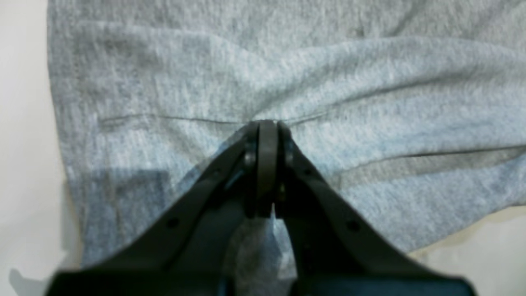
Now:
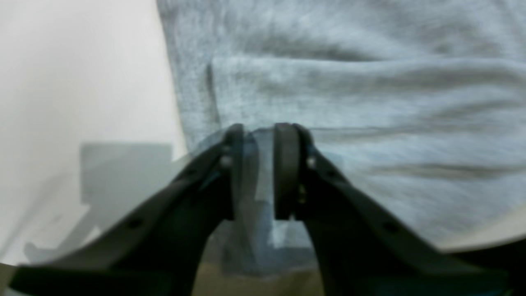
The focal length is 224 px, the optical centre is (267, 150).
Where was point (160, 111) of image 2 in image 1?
hidden
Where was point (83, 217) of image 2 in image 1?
out of view
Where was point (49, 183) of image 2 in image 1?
out of view
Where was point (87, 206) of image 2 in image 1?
out of view
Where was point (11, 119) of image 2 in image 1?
out of view
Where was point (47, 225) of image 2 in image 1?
out of view
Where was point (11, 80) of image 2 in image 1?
out of view
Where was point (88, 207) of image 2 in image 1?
out of view
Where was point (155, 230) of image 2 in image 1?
on the gripper
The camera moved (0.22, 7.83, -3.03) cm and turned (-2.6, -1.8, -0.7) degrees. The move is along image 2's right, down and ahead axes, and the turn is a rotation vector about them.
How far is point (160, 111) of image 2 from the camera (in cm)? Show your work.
Match in image 1: hidden, so can't triangulate
Estimated depth ≈ 15.0 cm
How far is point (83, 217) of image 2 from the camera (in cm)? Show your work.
Match in image 1: out of view, so can't triangulate
Estimated depth ≈ 16.3 cm
